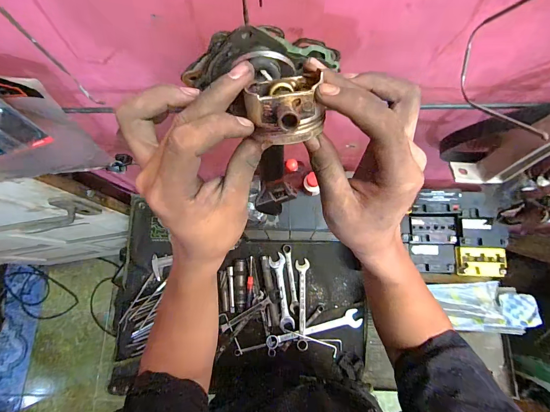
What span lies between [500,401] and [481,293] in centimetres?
43.3

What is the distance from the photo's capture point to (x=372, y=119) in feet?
0.57

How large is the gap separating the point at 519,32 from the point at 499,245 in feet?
1.82

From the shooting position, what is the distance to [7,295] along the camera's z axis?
1499mm

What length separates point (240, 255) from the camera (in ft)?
2.60

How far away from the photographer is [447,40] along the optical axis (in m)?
0.31

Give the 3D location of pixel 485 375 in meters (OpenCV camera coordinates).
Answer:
(0.227, 0.183, 0.320)

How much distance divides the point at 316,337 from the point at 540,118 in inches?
25.19

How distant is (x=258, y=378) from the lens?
723 mm

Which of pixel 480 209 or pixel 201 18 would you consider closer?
pixel 201 18

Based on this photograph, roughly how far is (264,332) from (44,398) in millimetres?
1354

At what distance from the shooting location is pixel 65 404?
1400 mm

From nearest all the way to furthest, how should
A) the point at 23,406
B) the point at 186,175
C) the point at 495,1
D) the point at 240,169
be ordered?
1. the point at 186,175
2. the point at 240,169
3. the point at 495,1
4. the point at 23,406

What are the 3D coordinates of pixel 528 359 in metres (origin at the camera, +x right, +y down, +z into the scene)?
(0.921, 0.558, 1.081)

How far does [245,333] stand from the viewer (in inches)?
29.81

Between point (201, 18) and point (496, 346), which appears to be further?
point (496, 346)

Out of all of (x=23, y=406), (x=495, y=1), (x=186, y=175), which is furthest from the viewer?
(x=23, y=406)

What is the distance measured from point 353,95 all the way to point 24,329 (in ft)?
6.44

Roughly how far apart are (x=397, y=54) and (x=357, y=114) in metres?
0.22

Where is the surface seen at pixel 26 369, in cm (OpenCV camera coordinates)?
(-121.8, 80.6, 146.0)

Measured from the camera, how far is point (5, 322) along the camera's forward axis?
4.799 feet

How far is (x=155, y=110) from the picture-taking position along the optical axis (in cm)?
19.6

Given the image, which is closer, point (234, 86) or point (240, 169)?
point (234, 86)
